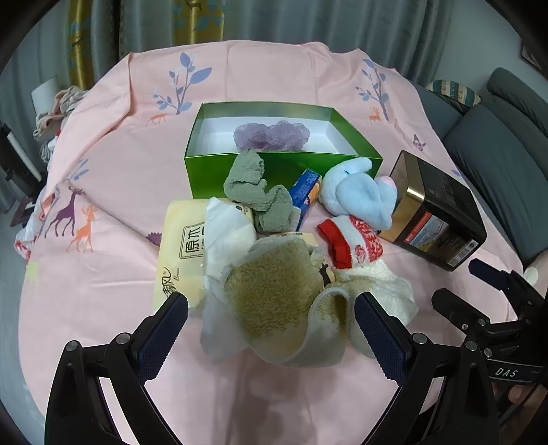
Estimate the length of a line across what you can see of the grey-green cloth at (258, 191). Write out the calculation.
Actual size ≈ 8.2 cm
Opposite edges: (232, 165), (290, 224)
Apparent size = √((290 − 232)² + (224 − 165)²) = 83 px
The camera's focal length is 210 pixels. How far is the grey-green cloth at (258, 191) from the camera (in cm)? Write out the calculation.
Distance from the camera = focal length × actual size / apparent size = 210 × 8.2 / 83 = 20.7 cm
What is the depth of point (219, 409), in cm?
13.0
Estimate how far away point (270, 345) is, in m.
0.12
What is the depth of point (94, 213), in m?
0.22
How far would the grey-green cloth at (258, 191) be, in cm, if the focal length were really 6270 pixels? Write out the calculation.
Distance from the camera = focal length × actual size / apparent size = 6270 × 8.2 / 83 = 619.4 cm
